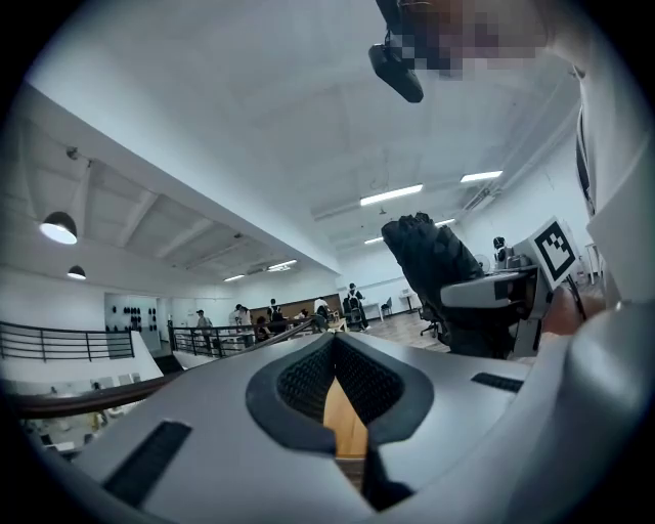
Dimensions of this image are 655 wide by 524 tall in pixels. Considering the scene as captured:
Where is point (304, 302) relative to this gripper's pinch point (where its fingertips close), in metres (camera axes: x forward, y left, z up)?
(6.446, 1.135, -1.786)

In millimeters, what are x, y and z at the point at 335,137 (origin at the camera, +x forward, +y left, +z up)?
(2194, -81, 2063)

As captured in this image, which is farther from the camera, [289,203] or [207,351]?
[207,351]

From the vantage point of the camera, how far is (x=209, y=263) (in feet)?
17.89

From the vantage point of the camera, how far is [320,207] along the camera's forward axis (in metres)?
4.01

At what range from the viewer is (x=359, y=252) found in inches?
259.90

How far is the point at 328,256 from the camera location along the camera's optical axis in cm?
483.6

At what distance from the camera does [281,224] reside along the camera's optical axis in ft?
7.32

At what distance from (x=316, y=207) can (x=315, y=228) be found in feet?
1.93

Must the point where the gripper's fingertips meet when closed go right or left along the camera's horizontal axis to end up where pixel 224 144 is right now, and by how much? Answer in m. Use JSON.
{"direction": "left", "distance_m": 1.120}

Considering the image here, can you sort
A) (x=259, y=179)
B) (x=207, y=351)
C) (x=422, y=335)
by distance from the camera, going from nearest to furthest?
(x=259, y=179)
(x=422, y=335)
(x=207, y=351)

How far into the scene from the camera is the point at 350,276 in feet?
21.27

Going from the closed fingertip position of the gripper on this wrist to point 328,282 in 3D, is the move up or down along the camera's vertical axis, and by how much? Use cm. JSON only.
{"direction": "down", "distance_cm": 90.6}

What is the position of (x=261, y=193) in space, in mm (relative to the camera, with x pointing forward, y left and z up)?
(1821, 893, 865)

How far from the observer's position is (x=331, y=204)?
12.997 ft

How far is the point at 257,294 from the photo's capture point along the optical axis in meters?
6.85

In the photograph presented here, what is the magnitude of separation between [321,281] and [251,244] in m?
3.19

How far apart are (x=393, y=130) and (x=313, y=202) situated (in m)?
2.36

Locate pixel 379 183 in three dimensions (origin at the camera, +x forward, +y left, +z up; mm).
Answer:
(3447, -1188, 1871)

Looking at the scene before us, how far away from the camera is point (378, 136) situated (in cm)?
223.8

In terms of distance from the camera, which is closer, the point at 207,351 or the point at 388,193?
the point at 388,193

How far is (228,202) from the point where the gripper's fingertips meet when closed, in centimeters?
155.5

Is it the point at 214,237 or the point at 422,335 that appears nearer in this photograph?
the point at 422,335

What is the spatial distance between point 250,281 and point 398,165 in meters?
7.45

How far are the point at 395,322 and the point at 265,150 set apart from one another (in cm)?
585.7

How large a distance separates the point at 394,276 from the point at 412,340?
11.292 feet

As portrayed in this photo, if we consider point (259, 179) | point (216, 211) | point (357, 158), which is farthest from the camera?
point (357, 158)
